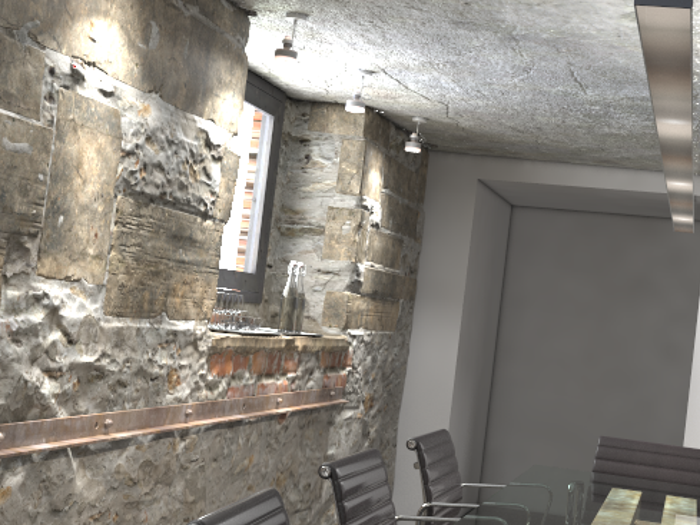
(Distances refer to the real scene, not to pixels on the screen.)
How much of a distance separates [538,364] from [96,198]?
5.34 metres

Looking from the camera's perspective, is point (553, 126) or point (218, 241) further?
point (553, 126)

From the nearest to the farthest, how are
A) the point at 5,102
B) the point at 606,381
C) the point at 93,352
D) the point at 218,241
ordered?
the point at 5,102 → the point at 93,352 → the point at 218,241 → the point at 606,381

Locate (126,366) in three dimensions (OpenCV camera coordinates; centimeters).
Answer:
(-63, 30, 366)

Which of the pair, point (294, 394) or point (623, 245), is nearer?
point (294, 394)

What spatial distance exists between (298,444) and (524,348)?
332 cm

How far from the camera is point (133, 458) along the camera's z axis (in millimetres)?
3774

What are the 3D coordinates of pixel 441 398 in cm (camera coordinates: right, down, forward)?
(52, 76, 710)

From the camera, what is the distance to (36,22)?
303 centimetres

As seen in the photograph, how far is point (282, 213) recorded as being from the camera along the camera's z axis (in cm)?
596

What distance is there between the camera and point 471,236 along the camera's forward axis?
714 cm

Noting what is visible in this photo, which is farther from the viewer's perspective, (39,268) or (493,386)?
(493,386)

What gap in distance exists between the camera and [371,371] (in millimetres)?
6398

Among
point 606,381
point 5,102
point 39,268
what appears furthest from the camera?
point 606,381

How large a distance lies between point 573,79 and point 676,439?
13.3 feet

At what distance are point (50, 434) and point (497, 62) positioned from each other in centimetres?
217

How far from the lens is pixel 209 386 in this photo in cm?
428

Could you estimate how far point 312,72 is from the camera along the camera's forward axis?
17.2 feet

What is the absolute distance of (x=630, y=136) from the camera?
583cm

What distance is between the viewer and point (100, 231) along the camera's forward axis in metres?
3.45

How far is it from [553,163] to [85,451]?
4104mm

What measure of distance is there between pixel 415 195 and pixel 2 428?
4155 millimetres

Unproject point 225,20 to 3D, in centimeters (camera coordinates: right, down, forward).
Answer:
(-39, -77, 412)
